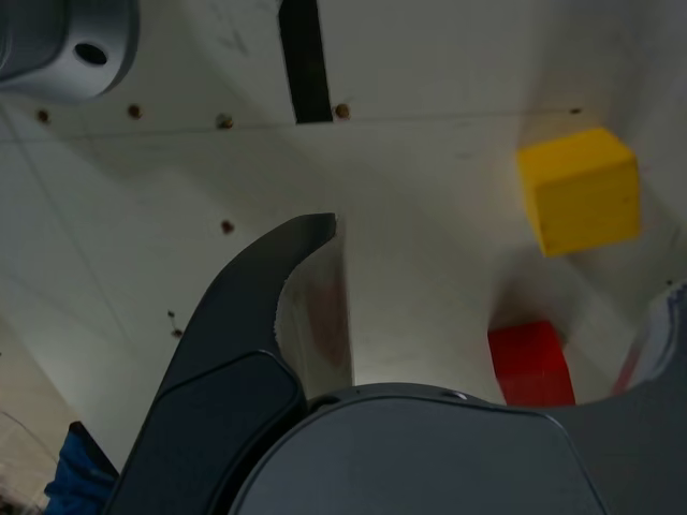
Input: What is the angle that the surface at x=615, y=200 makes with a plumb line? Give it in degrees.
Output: 88
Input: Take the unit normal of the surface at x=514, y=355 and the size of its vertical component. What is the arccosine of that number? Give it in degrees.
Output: 78
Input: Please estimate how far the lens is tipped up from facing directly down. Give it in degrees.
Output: 36
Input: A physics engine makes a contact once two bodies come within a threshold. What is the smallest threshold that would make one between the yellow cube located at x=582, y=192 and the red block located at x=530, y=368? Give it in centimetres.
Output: 8.4
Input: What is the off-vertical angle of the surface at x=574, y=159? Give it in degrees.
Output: 2
